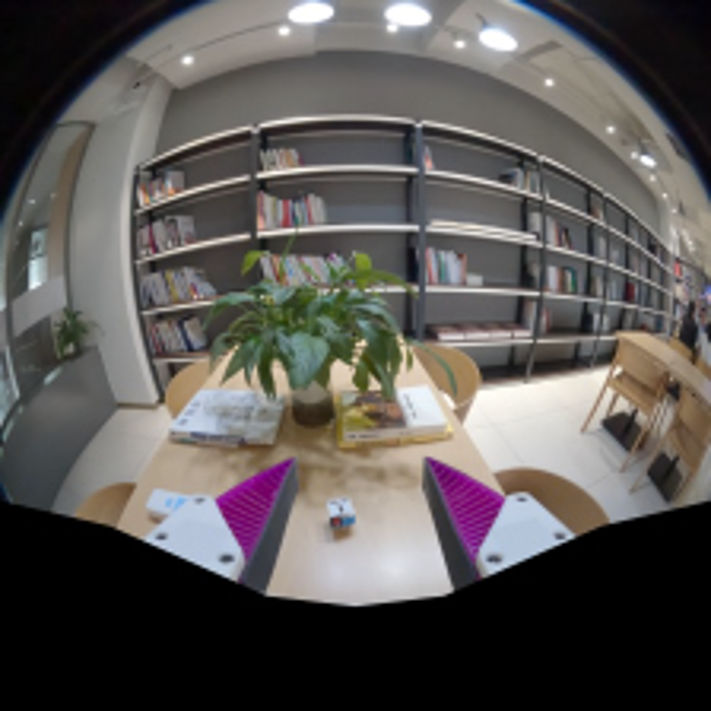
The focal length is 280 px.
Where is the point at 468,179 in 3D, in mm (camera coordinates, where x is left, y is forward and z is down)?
(-753, 1480, -1179)

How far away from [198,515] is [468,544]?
0.102 m

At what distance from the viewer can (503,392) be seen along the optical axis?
2.047 meters

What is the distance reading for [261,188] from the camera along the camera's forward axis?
161.8cm

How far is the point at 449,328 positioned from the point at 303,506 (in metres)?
1.926

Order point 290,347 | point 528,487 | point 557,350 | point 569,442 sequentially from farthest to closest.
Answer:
point 557,350
point 569,442
point 528,487
point 290,347

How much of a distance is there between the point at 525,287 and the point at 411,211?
46.26 inches

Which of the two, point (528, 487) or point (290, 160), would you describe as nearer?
point (528, 487)

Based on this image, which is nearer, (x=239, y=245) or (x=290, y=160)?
(x=290, y=160)

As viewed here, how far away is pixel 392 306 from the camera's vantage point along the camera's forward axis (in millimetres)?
2099

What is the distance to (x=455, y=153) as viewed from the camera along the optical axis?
163.9 cm

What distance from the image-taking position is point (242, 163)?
1.569 meters

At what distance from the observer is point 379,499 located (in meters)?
0.398

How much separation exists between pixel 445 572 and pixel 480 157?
8.248 ft

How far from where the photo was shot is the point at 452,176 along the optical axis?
1.476 m

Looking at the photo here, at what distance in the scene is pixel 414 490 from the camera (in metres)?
0.412

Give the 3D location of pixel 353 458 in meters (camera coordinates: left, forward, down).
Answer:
(0.004, 0.490, 0.192)

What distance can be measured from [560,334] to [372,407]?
243.3cm

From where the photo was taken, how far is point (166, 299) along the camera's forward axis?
1742 mm

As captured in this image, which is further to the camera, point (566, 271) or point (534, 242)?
point (566, 271)

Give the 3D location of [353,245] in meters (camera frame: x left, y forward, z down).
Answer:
(0.017, 1.902, -0.783)

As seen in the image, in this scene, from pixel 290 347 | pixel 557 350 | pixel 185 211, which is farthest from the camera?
pixel 557 350

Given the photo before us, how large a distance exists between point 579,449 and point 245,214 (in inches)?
111.98
